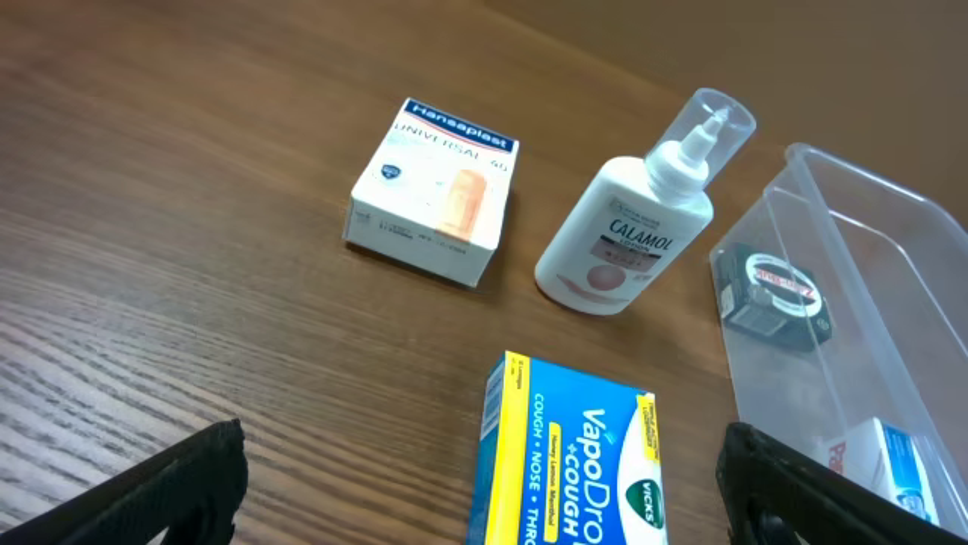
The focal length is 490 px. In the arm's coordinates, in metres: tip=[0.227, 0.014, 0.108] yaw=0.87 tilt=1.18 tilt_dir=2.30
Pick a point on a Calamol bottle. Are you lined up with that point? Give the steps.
Calamol bottle: at (640, 214)
Going straight down, the gripper lands: below the picture
Gap right in the picture ≈ 0.094 m
Gap up in the picture ≈ 0.141 m
Picture right, in the arm's axes = (cos(yaw), sin(yaw)) = (cos(0.87), sin(0.87)) = (0.645, 0.764)
Picture up, in the arm's axes = (-sin(yaw), cos(yaw)) = (-0.764, 0.645)
Move = gap right × picture right + gap up × picture up = 0.094 × (0.645, 0.764) + 0.141 × (-0.764, 0.645) = (-0.047, 0.163) m
Target = tip + move = (0.227, 0.014) + (-0.047, 0.163) = (0.180, 0.177) m
Length of the move = √((-0.047)² + 0.163²) = 0.170 m
Lined up (within 0.02 m)? 0.170 ≥ 0.02, so no
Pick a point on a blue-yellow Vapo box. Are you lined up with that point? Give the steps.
Blue-yellow Vapo box: at (569, 468)
Going straight down, the gripper lands: below the picture
Gap right in the picture ≈ 0.070 m
Gap up in the picture ≈ 0.033 m
Picture right, in the arm's axes = (cos(yaw), sin(yaw)) = (cos(0.87), sin(0.87)) = (0.645, 0.764)
Picture up, in the arm's axes = (-sin(yaw), cos(yaw)) = (-0.764, 0.645)
Move = gap right × picture right + gap up × picture up = 0.070 × (0.645, 0.764) + 0.033 × (-0.764, 0.645) = (0.020, 0.075) m
Target = tip + move = (0.227, 0.014) + (0.020, 0.075) = (0.247, 0.089) m
Length of the move = √(0.020² + 0.075²) = 0.078 m
Lined up (within 0.02 m)? 0.078 ≥ 0.02, so no
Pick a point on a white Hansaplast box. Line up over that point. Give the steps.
White Hansaplast box: at (428, 199)
Going straight down, the gripper lands: below the picture
Gap right in the picture ≈ -0.002 m
Gap up in the picture ≈ 0.164 m
Picture right, in the arm's axes = (cos(yaw), sin(yaw)) = (cos(0.87), sin(0.87)) = (0.645, 0.764)
Picture up, in the arm's axes = (-sin(yaw), cos(yaw)) = (-0.764, 0.645)
Move = gap right × picture right + gap up × picture up = -0.002 × (0.645, 0.764) + 0.164 × (-0.764, 0.645) = (-0.127, 0.104) m
Target = tip + move = (0.227, 0.014) + (-0.127, 0.104) = (0.100, 0.118) m
Length of the move = √((-0.127)² + 0.104²) = 0.164 m
Lined up already (within 0.02 m)? 0.164 ≥ 0.02, so no
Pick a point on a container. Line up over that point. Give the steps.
Container: at (865, 242)
Going straight down, the gripper lands: below the picture
Gap right in the picture ≈ 0.314 m
Gap up in the picture ≈ 0.210 m
Picture right, in the arm's axes = (cos(yaw), sin(yaw)) = (cos(0.87), sin(0.87)) = (0.645, 0.764)
Picture up, in the arm's axes = (-sin(yaw), cos(yaw)) = (-0.764, 0.645)
Move = gap right × picture right + gap up × picture up = 0.314 × (0.645, 0.764) + 0.210 × (-0.764, 0.645) = (0.042, 0.375) m
Target = tip + move = (0.227, 0.014) + (0.042, 0.375) = (0.269, 0.389) m
Length of the move = √(0.042² + 0.375²) = 0.377 m
Lined up already (within 0.02 m)? 0.377 ≥ 0.02, so no
